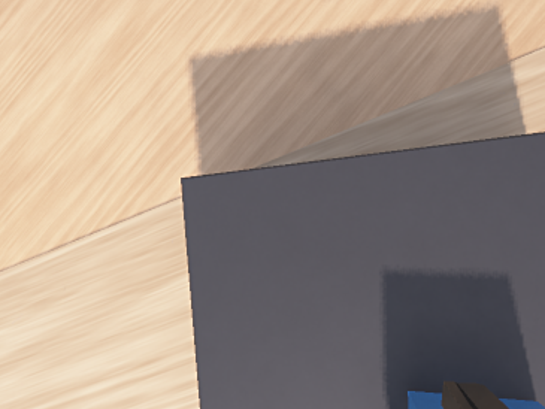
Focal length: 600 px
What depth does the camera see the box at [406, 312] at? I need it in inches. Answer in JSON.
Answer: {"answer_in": 7.6}
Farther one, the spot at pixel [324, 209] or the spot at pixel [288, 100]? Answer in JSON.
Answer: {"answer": "spot at pixel [288, 100]"}
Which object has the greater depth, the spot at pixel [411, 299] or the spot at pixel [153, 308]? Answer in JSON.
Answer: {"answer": "spot at pixel [153, 308]"}
